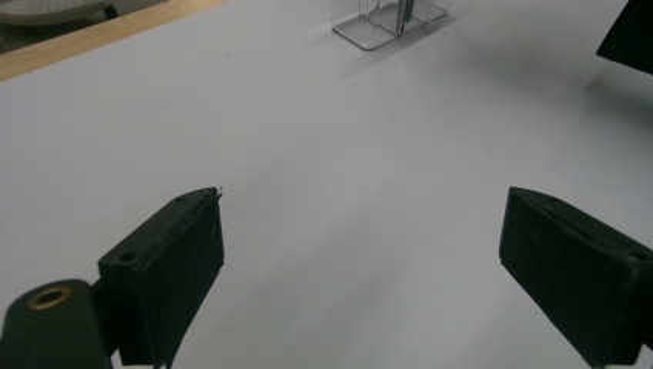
- Tell me how far into the scene the point at 459,189 sits, measured from the camera. [m]
- 0.226 metres
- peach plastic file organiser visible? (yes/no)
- No
- camera to the organiser at pixel 385,26 distance pls
[m]
- 0.315 metres
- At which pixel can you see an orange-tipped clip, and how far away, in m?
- No orange-tipped clip in this image
